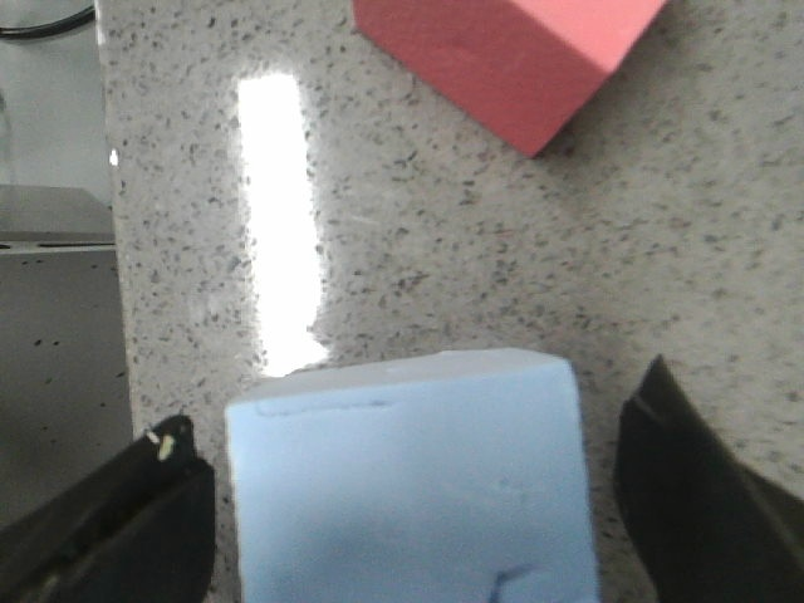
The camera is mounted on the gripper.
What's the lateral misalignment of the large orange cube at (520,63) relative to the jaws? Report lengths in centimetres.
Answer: Right 2.1 cm.
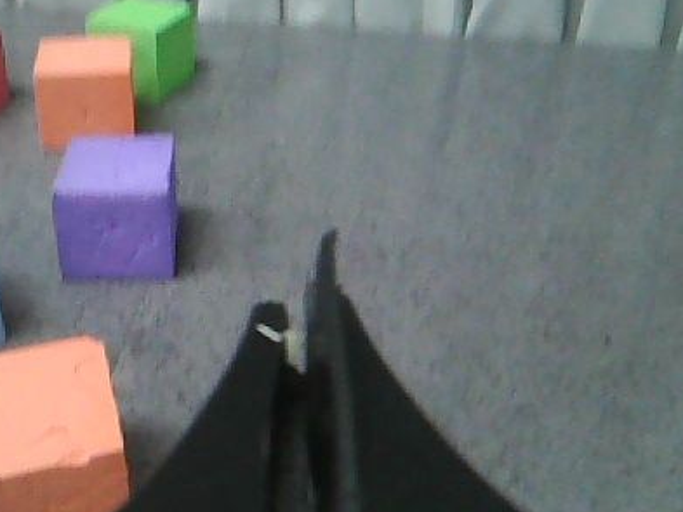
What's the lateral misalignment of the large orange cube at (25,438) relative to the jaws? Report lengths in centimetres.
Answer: Left 9.4 cm.
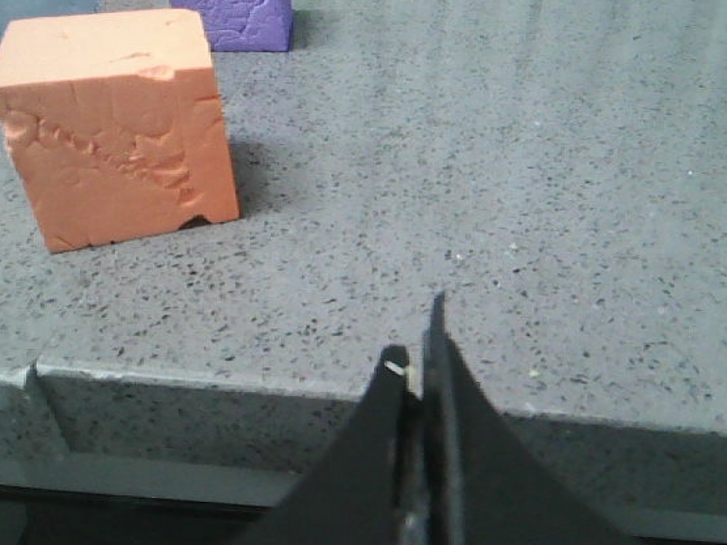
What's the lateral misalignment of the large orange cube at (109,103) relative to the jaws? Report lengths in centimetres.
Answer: Left 9.4 cm.
